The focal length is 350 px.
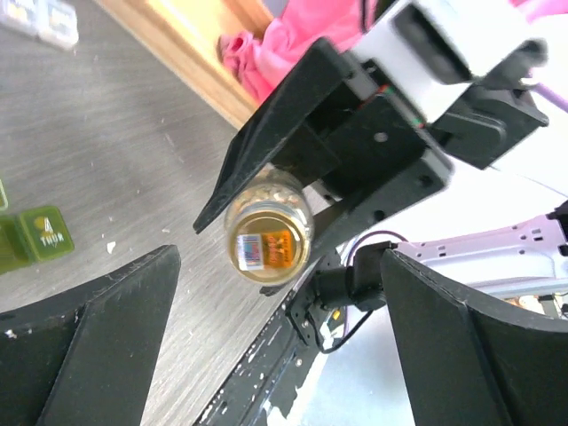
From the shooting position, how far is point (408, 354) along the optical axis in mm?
117

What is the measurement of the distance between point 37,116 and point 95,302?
0.977ft

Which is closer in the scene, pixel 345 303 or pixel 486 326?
pixel 486 326

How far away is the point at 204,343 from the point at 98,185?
0.647 feet

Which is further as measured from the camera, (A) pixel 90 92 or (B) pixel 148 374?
(A) pixel 90 92

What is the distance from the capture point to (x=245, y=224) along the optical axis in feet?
0.52

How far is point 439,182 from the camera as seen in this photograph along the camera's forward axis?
178 millimetres

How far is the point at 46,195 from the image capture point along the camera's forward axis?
29.2 centimetres

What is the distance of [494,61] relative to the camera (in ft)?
0.44

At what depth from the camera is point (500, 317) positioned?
0.07 metres

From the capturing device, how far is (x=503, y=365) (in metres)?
0.07

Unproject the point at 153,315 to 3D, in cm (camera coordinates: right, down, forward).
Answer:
(-4.5, 3.5, 11.9)

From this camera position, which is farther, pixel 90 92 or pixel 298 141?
pixel 90 92

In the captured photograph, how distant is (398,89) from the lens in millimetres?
183

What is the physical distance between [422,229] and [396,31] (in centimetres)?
69.7

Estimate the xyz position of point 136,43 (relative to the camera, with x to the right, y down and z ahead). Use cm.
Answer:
(-17.8, -20.6, 41.4)

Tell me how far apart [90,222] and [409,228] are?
0.68 meters
